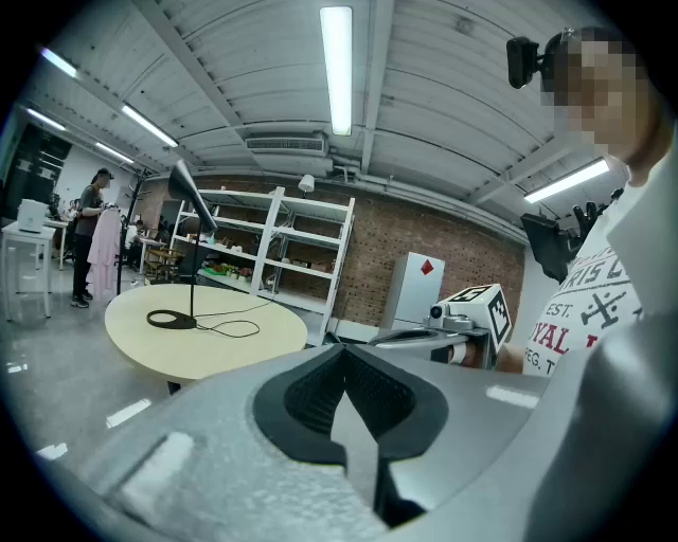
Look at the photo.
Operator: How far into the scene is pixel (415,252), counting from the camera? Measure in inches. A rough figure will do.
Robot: It's roughly 95 in from the lens.
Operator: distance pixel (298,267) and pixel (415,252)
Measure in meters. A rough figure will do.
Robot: Around 1.82 m, point to point.
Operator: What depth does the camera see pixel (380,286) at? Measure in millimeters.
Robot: Roughly 2447 mm.
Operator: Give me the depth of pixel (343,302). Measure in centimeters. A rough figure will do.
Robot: I'd say 248 cm.
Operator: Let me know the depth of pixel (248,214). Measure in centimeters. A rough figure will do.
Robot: Pixel (248,214) sits about 260 cm away.
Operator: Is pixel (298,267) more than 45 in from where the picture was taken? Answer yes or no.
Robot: yes
